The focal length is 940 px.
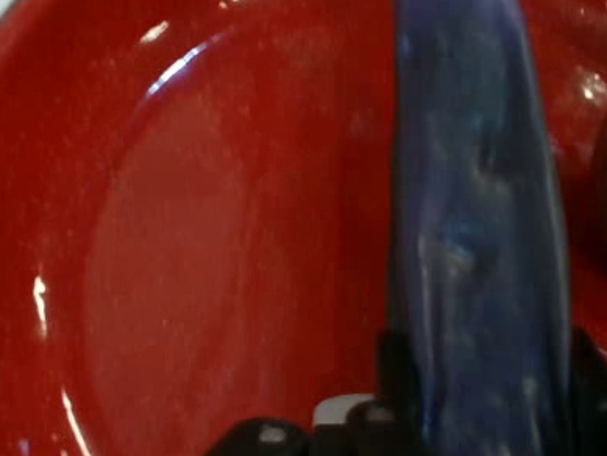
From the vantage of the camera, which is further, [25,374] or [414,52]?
[25,374]

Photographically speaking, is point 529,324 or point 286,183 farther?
point 286,183

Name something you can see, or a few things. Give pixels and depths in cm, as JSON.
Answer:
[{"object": "red plate", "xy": [124, 238], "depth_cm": 26.0}, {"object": "long purple eggplant", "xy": [473, 191], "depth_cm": 17.6}]

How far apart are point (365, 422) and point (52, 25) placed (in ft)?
0.529

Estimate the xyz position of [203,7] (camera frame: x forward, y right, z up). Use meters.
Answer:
(0.273, -0.029, 0.064)

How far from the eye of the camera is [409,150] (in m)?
0.181

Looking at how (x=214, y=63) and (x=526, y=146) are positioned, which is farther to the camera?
(x=214, y=63)

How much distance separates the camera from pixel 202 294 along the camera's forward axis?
0.254 m

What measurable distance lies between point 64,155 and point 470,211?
0.130 metres

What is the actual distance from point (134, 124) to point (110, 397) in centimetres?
7.7

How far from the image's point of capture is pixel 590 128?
260mm

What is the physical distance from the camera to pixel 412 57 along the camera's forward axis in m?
0.185

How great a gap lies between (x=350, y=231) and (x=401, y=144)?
3.01 inches

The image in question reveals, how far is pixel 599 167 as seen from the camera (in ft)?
0.731

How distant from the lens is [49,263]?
254mm

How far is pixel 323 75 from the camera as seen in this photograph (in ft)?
0.890

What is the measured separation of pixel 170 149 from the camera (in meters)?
0.267

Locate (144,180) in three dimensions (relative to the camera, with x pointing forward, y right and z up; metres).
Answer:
(0.264, -0.045, 0.013)
